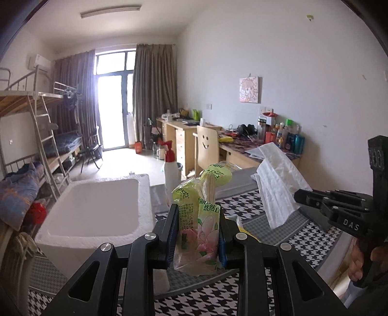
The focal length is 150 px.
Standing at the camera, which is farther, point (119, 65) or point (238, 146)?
point (119, 65)

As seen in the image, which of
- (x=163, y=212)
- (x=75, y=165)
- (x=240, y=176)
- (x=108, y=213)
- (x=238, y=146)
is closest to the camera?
(x=108, y=213)

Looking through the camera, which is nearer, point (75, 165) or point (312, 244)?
point (312, 244)

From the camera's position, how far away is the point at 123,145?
141.64 inches

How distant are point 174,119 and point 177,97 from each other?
3.307 ft

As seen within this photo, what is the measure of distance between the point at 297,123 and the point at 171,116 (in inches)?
92.99

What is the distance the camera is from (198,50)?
85.27 inches

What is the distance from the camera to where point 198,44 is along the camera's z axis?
2.099m

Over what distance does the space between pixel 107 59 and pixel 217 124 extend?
334.6 centimetres

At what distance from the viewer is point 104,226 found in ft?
0.842

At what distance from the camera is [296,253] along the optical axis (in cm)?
5.4

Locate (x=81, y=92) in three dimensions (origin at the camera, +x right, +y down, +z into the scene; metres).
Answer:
(-2.689, -1.824, 2.430)

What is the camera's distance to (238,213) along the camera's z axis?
16.29 inches

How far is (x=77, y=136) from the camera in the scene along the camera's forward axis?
2.540 metres

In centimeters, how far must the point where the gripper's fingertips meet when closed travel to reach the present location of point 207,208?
3.6

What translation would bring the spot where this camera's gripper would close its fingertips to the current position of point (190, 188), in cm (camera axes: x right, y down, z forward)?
(-0.3, -2.0, -1.6)

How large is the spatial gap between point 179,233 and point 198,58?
117.29 inches

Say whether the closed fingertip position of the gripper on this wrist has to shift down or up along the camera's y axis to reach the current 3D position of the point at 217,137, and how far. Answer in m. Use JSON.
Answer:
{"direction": "up", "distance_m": 0.277}

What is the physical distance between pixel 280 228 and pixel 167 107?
12.368ft

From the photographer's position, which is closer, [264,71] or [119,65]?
[264,71]

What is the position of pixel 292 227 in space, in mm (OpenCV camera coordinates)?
(279, 167, 342)

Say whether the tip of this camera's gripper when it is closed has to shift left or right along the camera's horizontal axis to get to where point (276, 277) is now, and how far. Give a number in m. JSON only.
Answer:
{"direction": "right", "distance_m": 0.041}

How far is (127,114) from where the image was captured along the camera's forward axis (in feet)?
11.015

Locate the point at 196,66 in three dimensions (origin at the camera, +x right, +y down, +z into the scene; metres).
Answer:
(0.018, -1.953, 2.368)

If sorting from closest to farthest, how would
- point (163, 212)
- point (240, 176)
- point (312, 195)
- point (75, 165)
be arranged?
point (312, 195), point (163, 212), point (240, 176), point (75, 165)

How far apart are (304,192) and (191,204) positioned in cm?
15.3

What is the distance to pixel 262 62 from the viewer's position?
3.707ft
